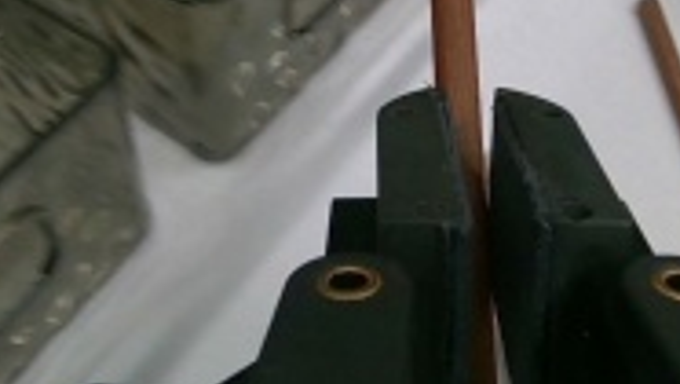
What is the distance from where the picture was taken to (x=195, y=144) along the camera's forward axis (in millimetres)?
254

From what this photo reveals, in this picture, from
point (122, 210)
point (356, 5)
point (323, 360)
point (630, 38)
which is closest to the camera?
point (323, 360)

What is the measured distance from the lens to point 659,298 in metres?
0.066

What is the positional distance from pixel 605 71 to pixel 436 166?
0.228 meters

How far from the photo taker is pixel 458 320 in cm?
7.8

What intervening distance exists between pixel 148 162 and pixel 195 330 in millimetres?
59

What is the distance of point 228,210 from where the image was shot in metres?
0.250

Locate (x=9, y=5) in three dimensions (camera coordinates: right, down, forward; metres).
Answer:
(-0.081, -0.046, 0.195)

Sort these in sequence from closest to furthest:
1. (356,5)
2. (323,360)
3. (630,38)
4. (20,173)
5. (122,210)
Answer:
(323,360) → (20,173) → (122,210) → (356,5) → (630,38)

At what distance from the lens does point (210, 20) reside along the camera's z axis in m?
0.199

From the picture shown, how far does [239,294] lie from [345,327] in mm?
175

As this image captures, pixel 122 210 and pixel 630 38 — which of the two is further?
pixel 630 38

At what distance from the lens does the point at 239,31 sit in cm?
21.3

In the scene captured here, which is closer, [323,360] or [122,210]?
[323,360]

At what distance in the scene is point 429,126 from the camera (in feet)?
0.299

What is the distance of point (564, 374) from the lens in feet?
0.250

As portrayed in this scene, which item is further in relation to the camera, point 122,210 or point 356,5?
point 356,5

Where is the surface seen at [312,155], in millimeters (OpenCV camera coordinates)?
(-9, -13, 262)

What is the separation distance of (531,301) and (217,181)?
188mm

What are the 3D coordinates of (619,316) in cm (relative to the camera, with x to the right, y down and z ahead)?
(2.4, 1.1, 6.8)

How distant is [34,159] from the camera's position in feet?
0.557

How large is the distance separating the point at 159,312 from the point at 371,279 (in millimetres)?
173
